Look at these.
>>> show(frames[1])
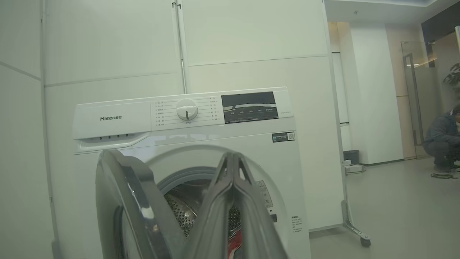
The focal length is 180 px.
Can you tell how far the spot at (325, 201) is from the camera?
112 cm
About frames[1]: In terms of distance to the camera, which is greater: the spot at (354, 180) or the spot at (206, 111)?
The spot at (354, 180)
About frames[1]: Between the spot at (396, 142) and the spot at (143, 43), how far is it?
383 cm
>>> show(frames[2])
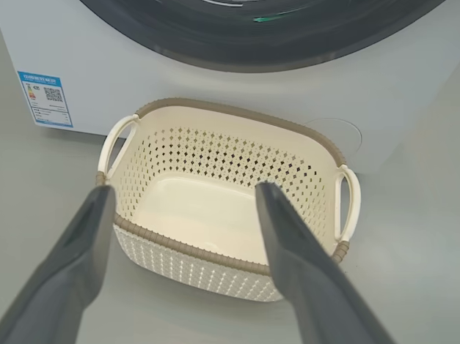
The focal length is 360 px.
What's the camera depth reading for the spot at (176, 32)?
38 cm
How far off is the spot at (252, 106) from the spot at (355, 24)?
18 cm
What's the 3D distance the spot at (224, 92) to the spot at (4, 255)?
37 cm
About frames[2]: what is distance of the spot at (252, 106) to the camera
51 cm
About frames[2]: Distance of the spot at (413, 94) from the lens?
49 cm
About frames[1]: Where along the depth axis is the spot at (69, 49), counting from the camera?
103 cm
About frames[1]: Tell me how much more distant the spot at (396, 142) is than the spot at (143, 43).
179 cm
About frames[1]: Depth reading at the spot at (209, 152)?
46 cm
